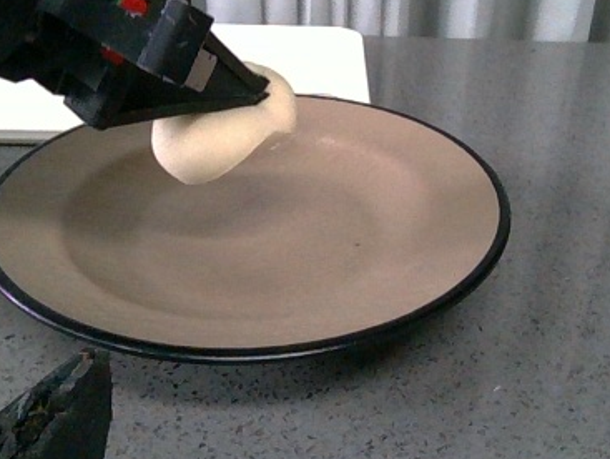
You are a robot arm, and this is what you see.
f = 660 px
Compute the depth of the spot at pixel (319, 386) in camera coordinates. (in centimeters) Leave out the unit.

25.2

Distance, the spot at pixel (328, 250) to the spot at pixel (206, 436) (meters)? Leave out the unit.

0.104

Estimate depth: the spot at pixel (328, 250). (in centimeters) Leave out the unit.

30.1

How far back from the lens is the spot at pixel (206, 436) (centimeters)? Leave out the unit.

23.2

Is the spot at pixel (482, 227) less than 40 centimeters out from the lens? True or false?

True

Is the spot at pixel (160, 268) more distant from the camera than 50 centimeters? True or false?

False

